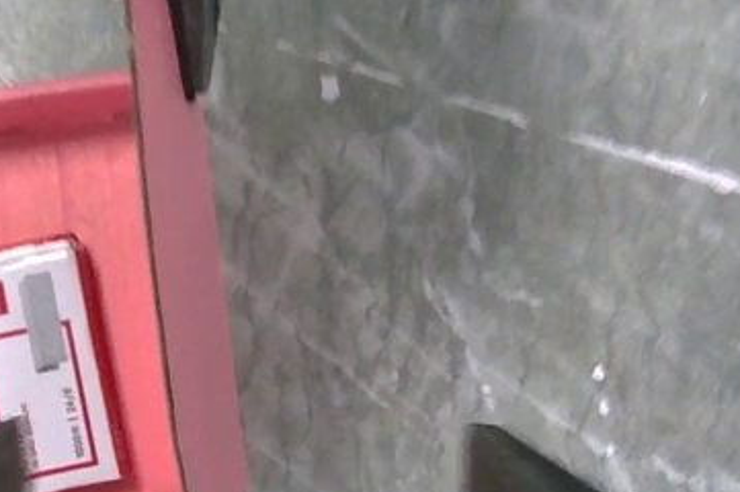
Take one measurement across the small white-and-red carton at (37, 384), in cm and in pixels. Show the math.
Actual size ≈ 7.1 cm
Edges: (13, 249), (57, 491)
Apparent size = √((57 - 13)² + (491 - 249)²) = 246 px
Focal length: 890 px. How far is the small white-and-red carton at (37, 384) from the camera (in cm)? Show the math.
Depth = focal length × actual size / apparent size = 890 × 7.1 / 246 = 25.7 cm
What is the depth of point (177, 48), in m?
0.197
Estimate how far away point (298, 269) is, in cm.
27.7
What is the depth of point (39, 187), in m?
0.274
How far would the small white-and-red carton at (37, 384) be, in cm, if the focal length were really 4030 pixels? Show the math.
Depth = focal length × actual size / apparent size = 4030 × 7.1 / 246 = 116.3 cm
